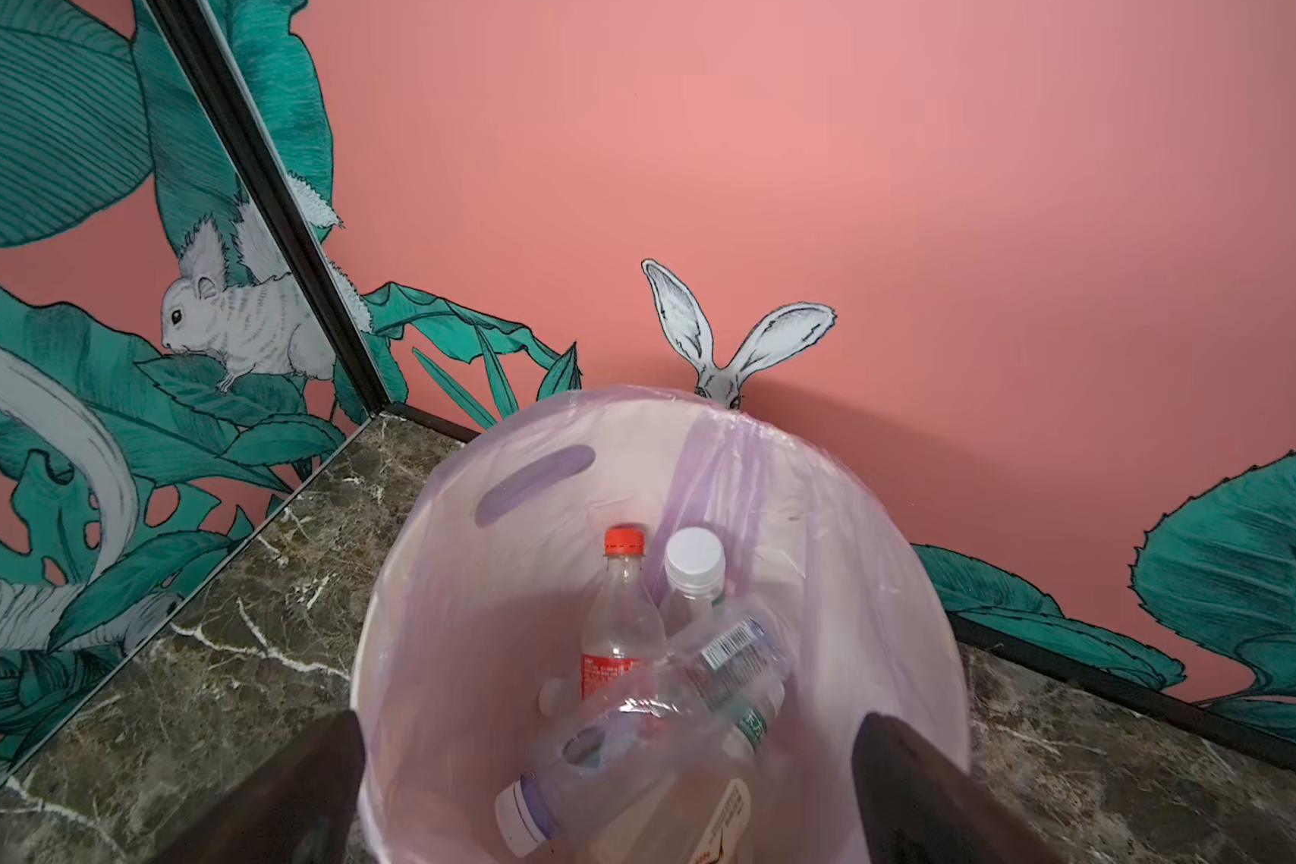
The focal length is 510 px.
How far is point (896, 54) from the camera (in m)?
0.291
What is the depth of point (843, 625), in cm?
29.7
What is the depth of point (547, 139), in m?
0.420
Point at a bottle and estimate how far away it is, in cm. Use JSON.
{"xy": [621, 636], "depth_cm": 35.5}
